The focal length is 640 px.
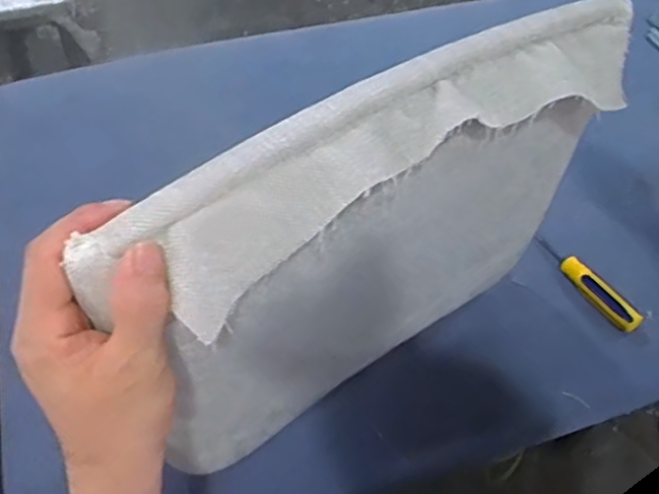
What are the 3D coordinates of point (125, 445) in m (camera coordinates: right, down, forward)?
(-0.104, 0.102, 0.334)

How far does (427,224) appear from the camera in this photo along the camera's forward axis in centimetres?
49.5

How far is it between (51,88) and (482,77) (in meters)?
0.78

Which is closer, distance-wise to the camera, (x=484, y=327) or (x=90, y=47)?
(x=484, y=327)

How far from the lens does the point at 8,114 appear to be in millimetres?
959

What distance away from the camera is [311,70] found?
1058 mm

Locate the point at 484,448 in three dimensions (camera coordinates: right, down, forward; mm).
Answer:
(166, 216, 669)

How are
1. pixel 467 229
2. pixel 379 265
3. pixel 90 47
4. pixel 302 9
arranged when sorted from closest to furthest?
pixel 379 265, pixel 467 229, pixel 90 47, pixel 302 9

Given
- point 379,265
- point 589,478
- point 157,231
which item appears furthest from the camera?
point 589,478

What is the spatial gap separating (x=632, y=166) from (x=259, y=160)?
708 mm

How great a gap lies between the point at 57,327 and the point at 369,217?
19.6 centimetres

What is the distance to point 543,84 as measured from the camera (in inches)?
16.65

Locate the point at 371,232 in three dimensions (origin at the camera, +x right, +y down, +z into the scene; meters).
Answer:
(0.029, -0.010, 0.438)

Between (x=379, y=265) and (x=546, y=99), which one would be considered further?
(x=379, y=265)

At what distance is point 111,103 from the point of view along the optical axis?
988 mm

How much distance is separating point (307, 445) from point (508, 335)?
259 millimetres

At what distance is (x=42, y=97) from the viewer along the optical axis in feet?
3.23

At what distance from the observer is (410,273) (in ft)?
1.76

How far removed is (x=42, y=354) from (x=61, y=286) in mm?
35

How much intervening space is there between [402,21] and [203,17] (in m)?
1.48

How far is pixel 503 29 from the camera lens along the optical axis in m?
0.43

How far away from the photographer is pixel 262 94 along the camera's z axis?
101.8cm
